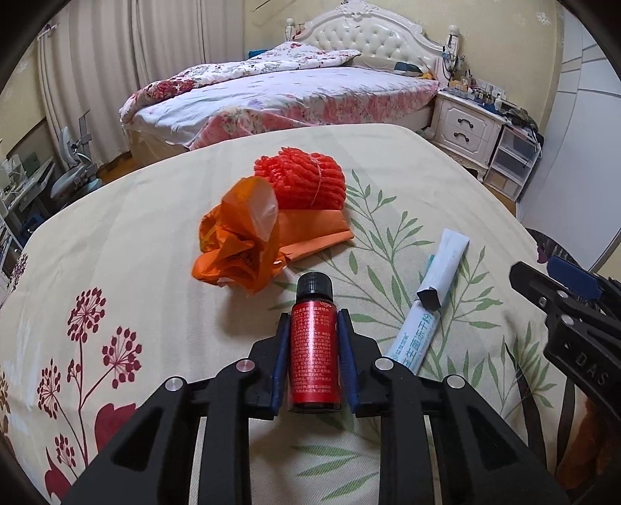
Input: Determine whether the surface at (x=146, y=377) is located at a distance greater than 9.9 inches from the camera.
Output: No.
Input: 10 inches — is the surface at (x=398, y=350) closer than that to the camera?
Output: Yes.
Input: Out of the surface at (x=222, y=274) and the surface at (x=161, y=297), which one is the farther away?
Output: The surface at (x=161, y=297).
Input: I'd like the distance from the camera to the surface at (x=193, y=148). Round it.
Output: 15 inches.
